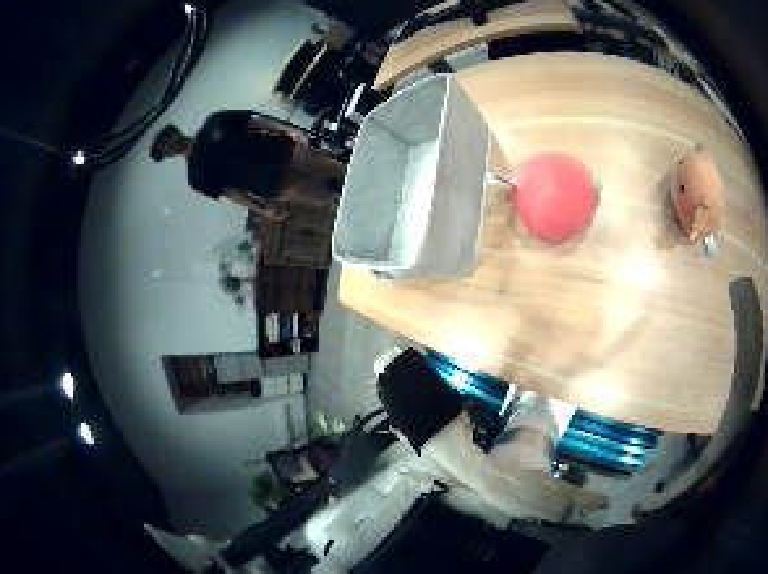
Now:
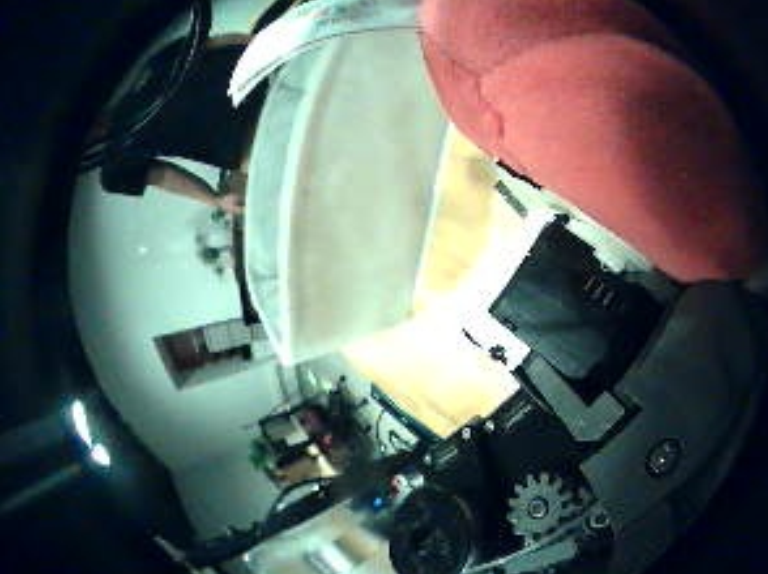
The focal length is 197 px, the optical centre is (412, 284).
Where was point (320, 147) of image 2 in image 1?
[446, 146]
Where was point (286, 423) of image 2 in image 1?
[292, 464]
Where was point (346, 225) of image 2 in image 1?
[452, 187]
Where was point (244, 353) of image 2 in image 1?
[252, 390]
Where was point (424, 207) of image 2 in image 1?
[479, 195]
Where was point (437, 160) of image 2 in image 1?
[483, 171]
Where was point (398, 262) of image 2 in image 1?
[469, 222]
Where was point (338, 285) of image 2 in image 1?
[446, 219]
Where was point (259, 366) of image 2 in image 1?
[267, 404]
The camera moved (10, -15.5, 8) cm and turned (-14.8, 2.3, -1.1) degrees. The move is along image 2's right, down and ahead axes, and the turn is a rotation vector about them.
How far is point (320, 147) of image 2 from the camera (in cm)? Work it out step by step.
Same point in image 1: (446, 146)
Lens distortion: too large to triangulate
Depth by eye ≈ 10.0 cm
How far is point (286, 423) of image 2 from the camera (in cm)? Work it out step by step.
Same point in image 1: (292, 464)
Lens distortion: too large to triangulate
Depth by eye ≈ 240.5 cm
